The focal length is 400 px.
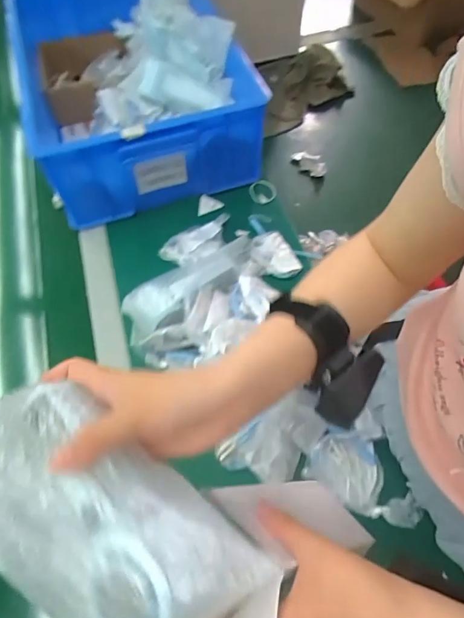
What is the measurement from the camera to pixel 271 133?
1937mm

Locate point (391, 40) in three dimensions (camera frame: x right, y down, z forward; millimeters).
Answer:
(932, -1575, 2316)

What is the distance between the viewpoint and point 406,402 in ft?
1.24

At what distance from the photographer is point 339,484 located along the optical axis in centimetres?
47.2

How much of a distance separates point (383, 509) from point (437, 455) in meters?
0.16

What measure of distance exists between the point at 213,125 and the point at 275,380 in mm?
432

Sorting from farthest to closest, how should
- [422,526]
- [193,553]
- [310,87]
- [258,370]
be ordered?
[310,87] > [422,526] > [258,370] > [193,553]

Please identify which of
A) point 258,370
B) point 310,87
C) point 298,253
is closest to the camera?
point 258,370

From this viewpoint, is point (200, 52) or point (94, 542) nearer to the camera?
point (94, 542)

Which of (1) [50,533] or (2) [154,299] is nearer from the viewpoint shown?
(1) [50,533]

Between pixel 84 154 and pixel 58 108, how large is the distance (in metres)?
0.30

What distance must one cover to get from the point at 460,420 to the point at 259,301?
288 millimetres

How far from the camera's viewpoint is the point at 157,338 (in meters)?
0.51

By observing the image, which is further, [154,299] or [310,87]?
[310,87]

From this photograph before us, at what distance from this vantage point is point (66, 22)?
0.75 metres

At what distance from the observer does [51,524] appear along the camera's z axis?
217 millimetres

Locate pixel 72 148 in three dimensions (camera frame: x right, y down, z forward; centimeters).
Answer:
(-21.1, -21.2, 52.2)

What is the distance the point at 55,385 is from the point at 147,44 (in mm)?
686

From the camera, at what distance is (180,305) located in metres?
0.53

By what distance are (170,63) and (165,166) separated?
0.677ft

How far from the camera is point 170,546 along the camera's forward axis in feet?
0.67

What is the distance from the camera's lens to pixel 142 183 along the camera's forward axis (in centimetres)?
63.0

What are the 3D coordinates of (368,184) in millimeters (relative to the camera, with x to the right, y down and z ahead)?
(630, -579, 1853)
